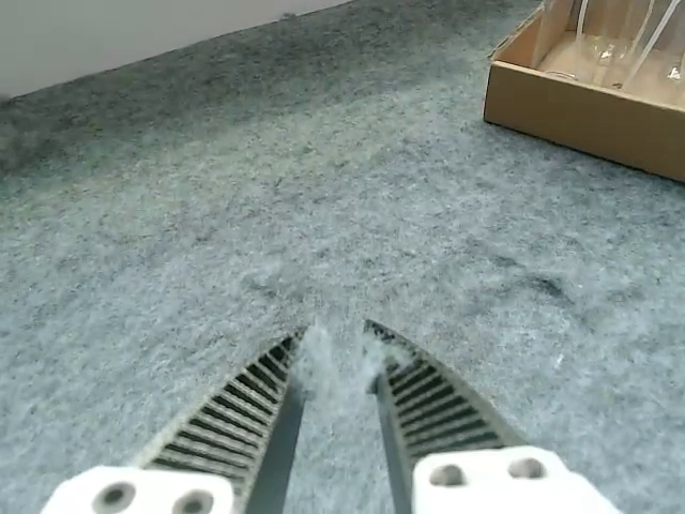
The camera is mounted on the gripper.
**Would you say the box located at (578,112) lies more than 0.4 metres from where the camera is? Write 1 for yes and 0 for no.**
0

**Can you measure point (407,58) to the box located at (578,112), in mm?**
151 millimetres

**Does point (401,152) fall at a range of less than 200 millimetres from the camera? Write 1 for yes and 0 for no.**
0

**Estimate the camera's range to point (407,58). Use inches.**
14.9 inches

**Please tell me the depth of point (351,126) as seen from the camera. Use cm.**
32.6 centimetres

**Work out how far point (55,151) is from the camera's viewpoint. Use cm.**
33.2 centimetres

